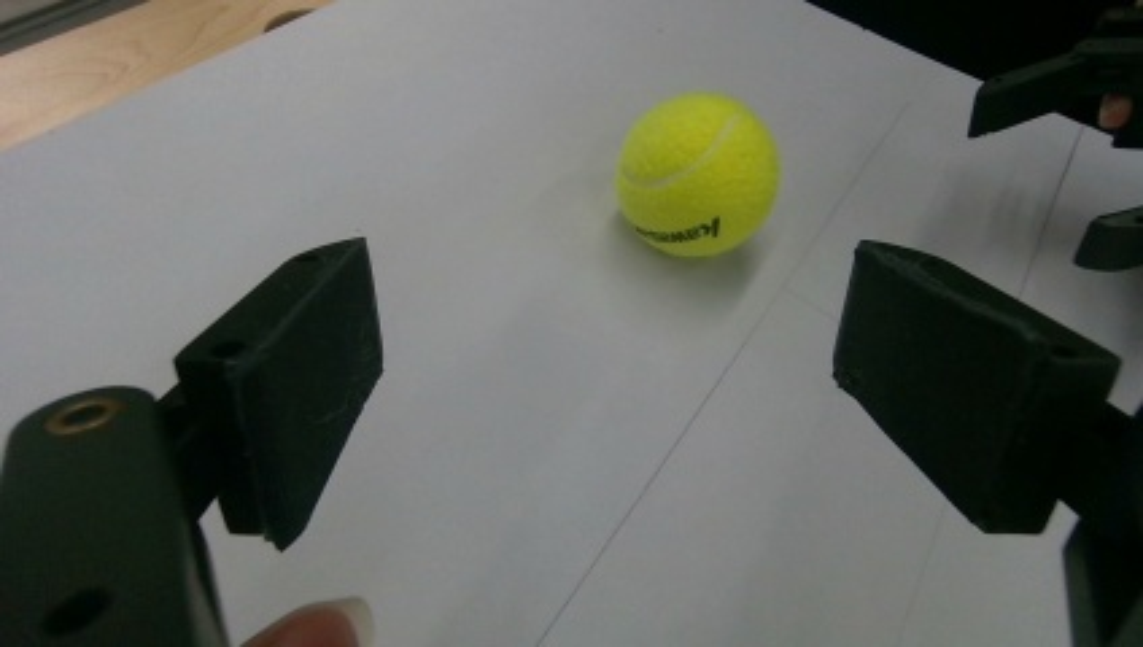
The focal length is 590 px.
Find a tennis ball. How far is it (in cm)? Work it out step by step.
Pixel: (696, 176)
Endpoints: (618, 175), (777, 175)
Span in the image = 777 - 618 = 159 px
True span ≈ 6.2 cm
Depth = focal length × true span / span in the image = 590 × 6.2 / 159 = 23.0 cm
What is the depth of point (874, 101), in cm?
35.5
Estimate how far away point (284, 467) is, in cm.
7.3
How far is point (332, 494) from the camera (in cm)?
18.9
